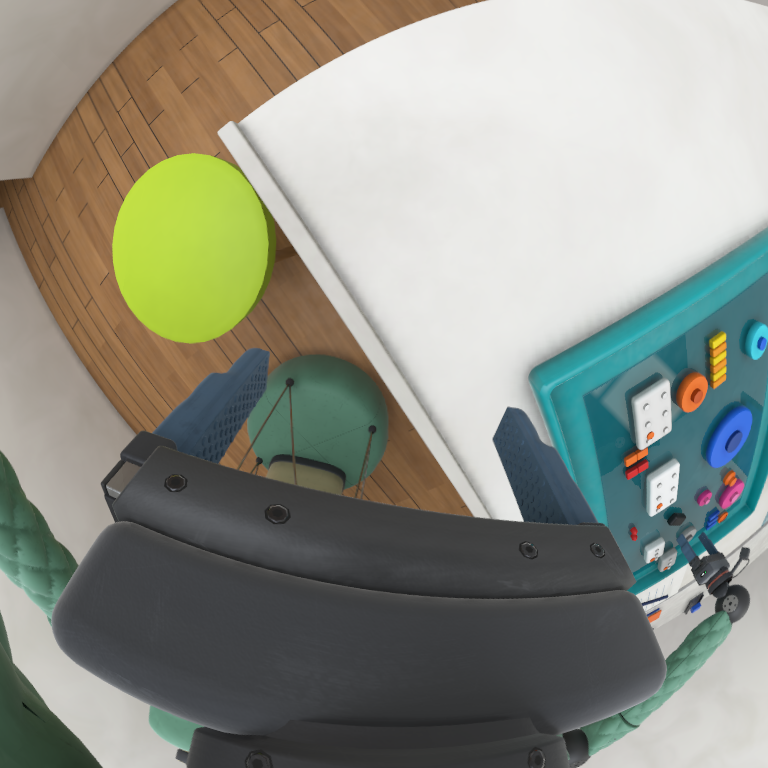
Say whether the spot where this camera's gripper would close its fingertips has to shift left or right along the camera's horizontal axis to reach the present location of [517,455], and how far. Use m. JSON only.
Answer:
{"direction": "right", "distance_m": 0.054}

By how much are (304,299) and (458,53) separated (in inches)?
37.96

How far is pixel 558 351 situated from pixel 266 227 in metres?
0.571

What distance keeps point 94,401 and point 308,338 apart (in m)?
1.212

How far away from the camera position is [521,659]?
38mm

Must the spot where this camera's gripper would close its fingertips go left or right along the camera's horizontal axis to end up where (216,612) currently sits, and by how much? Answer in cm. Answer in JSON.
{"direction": "left", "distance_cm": 2.5}

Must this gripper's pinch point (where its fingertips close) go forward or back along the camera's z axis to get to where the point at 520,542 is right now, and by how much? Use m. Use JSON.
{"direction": "back", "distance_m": 0.091}

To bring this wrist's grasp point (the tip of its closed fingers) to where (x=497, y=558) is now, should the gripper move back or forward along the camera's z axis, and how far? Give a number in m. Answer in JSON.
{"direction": "back", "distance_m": 0.095}

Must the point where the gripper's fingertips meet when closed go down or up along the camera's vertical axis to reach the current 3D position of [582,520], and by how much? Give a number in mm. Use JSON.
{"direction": "down", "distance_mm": 37}

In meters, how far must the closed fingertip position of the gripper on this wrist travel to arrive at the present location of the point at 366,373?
1.101

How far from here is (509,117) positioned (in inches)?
11.67

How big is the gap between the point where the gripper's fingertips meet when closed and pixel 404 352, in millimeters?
291

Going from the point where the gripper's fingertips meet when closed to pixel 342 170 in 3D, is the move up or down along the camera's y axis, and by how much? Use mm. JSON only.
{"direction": "up", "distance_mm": 252}

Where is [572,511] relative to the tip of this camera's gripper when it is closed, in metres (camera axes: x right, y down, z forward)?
(0.059, 0.034, -0.060)

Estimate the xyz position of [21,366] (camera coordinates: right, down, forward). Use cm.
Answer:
(-165.4, -8.0, 91.2)

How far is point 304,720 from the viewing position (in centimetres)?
2.6

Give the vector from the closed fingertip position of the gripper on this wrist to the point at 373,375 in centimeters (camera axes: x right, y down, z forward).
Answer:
(-4.1, -3.8, 112.1)

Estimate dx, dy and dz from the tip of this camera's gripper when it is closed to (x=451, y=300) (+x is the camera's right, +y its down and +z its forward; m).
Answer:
(0.081, -0.109, 0.253)

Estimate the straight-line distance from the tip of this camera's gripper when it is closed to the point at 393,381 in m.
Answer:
0.287

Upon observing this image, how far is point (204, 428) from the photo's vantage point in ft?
0.290
